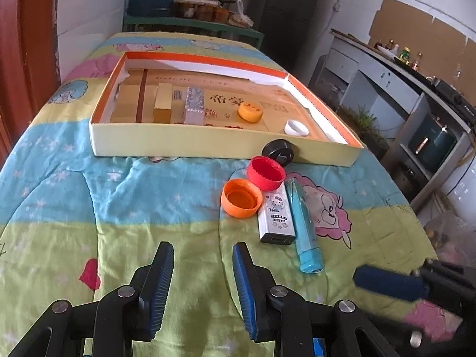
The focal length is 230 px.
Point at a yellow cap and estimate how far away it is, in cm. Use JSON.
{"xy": [249, 112], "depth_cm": 25.1}
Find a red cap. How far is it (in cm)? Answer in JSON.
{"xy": [265, 172], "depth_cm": 17.9}
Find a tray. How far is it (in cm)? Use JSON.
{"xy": [180, 143], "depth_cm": 18.2}
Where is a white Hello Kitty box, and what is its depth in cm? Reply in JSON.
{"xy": [274, 215], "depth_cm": 15.7}
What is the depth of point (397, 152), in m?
0.95
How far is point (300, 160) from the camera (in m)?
0.22
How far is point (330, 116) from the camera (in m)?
0.28
